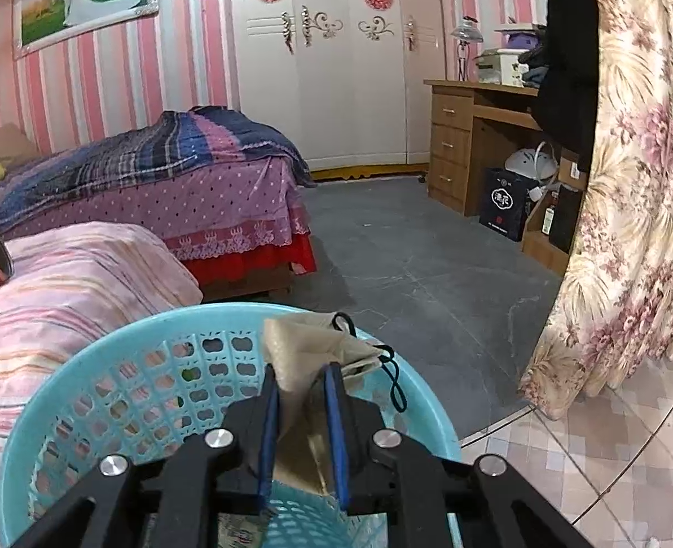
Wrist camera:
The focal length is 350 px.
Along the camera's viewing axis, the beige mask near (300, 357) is eleven centimetres out.
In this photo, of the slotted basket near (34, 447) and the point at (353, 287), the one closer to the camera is the slotted basket near (34, 447).
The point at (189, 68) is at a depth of two hundred twenty-three centimetres.
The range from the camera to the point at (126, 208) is eighty centimetres.
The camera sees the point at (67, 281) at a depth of twenty-nine centimetres.
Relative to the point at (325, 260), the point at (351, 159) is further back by one hundred three centimetres.
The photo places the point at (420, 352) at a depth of ninety-two centimetres.
